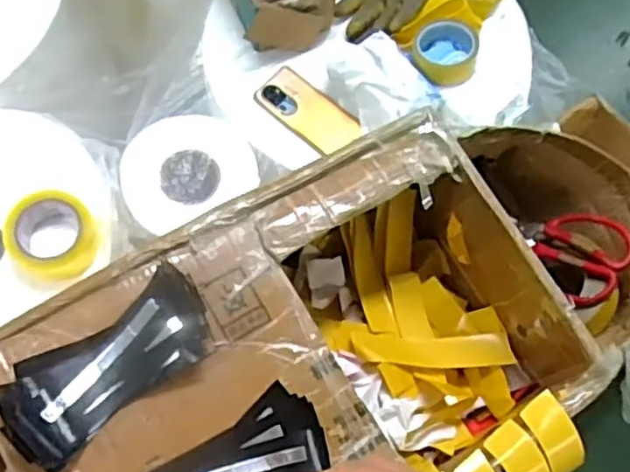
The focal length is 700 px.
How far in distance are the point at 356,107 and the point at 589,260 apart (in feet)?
1.365

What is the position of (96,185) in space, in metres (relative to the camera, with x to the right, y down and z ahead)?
(-0.296, -0.068, 0.948)

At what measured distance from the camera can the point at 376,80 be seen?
97.0cm

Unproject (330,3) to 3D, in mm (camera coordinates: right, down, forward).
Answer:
(22, -333, 1000)

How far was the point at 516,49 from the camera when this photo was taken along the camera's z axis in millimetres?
1066

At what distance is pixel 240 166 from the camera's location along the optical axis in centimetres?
98.3

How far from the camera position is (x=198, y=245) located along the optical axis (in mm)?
595

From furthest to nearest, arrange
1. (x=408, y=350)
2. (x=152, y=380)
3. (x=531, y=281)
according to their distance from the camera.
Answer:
(x=408, y=350) > (x=531, y=281) > (x=152, y=380)

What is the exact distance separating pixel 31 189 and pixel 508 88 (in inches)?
26.80

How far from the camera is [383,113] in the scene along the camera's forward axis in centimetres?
97.9

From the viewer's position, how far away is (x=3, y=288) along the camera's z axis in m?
0.922

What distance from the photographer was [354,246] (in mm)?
744

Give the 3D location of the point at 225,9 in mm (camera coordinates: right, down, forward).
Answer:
(-137, -346, 1066)

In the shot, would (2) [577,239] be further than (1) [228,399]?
Yes

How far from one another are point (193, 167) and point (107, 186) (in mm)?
120

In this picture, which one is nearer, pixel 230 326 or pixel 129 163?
pixel 230 326

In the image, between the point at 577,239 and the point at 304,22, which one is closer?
the point at 577,239

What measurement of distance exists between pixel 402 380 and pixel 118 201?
0.479 metres

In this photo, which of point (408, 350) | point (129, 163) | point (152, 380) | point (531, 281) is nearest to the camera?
point (152, 380)

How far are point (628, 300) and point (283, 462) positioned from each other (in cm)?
41.2

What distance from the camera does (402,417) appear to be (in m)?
0.679

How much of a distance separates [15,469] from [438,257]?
465mm

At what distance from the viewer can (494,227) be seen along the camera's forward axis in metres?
0.641
